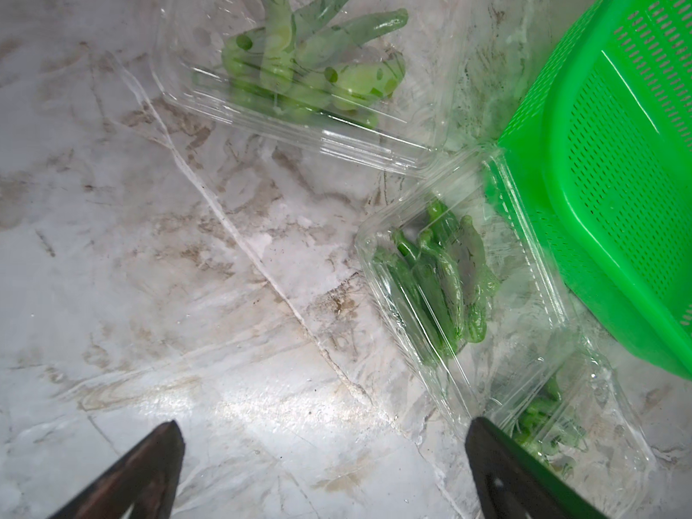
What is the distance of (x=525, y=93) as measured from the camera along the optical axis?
0.986 ft

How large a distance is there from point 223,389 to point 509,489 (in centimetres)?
19.4

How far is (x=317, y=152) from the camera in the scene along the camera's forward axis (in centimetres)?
22.9

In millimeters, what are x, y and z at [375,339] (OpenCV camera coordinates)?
(25, 66, 255)

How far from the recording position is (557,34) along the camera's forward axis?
0.311 meters

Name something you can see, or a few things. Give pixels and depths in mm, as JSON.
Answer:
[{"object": "containers", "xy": [310, 135], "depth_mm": 226}]

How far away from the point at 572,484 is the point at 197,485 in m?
0.415

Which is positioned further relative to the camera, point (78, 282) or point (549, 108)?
point (549, 108)

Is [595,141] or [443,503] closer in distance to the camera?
[443,503]

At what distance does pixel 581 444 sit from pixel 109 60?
0.565 meters

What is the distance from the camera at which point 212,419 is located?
0.209 metres

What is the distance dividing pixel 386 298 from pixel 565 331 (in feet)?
0.740

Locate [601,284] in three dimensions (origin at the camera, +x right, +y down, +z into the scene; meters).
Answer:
(0.225, 0.021, 0.274)

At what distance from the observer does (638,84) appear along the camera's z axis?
0.334m

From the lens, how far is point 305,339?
23.2 centimetres

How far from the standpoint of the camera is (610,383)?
0.370m

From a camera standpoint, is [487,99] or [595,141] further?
[595,141]

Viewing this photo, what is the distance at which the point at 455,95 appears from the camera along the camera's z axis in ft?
0.894
